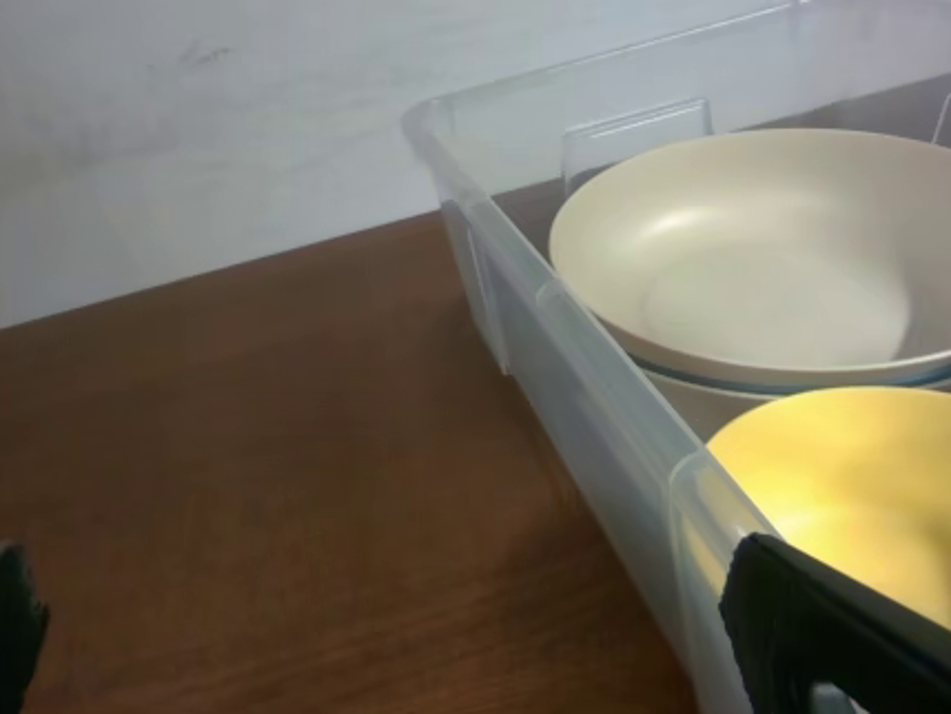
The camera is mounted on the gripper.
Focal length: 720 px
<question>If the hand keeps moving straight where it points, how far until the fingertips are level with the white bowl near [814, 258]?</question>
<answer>284 mm</answer>
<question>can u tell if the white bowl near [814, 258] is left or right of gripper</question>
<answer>right</answer>
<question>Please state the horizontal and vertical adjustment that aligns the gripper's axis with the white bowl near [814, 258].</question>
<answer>224 mm right, then 63 mm down</answer>
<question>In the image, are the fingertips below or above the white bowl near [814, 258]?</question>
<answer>below</answer>
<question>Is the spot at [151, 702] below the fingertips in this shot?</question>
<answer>yes</answer>
